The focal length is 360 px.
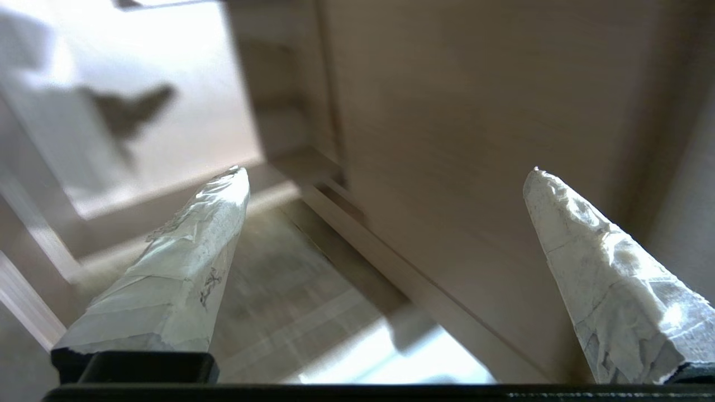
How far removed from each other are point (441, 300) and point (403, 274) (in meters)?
0.06

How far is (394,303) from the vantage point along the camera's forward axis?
492 millimetres

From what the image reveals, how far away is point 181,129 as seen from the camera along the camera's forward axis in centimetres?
51.7

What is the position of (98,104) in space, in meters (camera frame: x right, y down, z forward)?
(-0.330, -0.122, 0.453)

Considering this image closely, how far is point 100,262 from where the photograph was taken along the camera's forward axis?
0.45 metres

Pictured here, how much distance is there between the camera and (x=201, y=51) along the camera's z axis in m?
0.49

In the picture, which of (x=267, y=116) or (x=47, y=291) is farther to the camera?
(x=267, y=116)

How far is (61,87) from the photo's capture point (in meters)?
0.43

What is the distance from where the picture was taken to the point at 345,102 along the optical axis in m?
0.43

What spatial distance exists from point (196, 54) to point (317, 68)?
167mm

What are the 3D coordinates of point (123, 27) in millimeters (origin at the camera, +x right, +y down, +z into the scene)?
(-286, -211, 434)

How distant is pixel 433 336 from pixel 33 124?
0.55 metres

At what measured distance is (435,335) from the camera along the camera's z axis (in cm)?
46.1

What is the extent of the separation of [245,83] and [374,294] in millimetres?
361

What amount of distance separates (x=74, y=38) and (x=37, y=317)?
12.21 inches

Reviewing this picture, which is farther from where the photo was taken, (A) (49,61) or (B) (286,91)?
(B) (286,91)

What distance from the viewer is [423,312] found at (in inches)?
18.76

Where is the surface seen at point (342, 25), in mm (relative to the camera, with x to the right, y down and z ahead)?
(-18, -189, 388)

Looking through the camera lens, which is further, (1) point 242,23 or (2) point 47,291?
(1) point 242,23

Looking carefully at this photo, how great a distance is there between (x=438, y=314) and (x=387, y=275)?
9.2 cm

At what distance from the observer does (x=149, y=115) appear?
1.604 feet
